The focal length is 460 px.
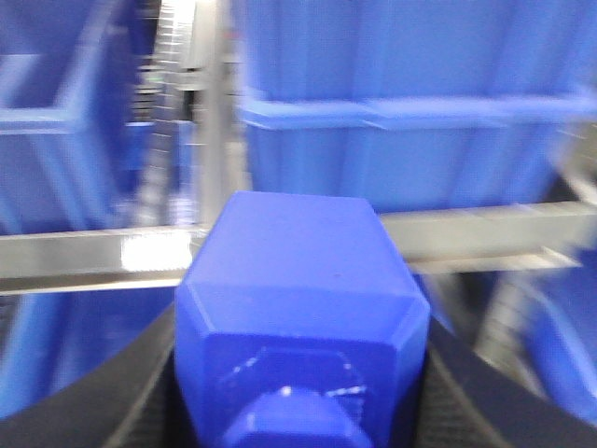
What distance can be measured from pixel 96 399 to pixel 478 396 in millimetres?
59

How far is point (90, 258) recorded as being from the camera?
0.580 m

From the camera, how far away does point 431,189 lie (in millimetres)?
555

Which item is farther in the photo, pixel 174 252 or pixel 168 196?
pixel 168 196

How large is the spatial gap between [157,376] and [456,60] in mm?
463

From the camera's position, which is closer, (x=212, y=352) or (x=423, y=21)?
(x=212, y=352)

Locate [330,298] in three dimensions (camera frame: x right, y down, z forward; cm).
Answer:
(0.6, 1.6, 8.4)

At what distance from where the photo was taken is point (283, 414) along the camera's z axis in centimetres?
7.6

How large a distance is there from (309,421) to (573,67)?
1.751ft

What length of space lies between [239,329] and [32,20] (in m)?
0.926

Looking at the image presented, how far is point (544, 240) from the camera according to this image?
24.63 inches

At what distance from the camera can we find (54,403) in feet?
0.223

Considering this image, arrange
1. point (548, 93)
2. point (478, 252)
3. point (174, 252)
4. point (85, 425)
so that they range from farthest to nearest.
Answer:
point (478, 252) → point (174, 252) → point (548, 93) → point (85, 425)

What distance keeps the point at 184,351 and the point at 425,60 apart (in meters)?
0.439

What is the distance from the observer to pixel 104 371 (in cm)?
7.9

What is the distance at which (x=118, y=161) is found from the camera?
23.19 inches

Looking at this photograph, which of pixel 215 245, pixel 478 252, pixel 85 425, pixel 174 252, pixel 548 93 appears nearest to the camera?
pixel 85 425

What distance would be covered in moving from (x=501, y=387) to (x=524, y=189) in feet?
1.865

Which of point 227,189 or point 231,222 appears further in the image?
point 227,189

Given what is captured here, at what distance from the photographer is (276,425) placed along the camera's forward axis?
7.5 centimetres

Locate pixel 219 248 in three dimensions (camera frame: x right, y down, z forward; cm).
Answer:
(-1.7, 0.9, 10.2)

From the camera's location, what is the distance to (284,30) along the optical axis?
42.3 cm

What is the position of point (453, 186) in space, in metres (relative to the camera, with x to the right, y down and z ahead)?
(0.189, -0.028, 0.556)
